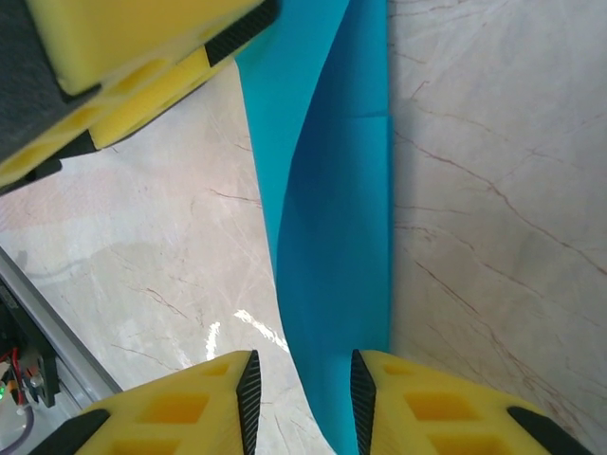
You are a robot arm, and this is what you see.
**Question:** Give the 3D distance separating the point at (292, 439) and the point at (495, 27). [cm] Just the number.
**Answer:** 13.7

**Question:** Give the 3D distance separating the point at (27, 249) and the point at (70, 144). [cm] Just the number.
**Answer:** 26.1

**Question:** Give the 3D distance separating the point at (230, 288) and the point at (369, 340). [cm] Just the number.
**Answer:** 5.8

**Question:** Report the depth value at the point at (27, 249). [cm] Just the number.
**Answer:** 30.2

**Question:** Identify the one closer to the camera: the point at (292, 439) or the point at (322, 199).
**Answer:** point at (322, 199)

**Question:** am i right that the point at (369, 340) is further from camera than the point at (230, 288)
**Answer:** No.

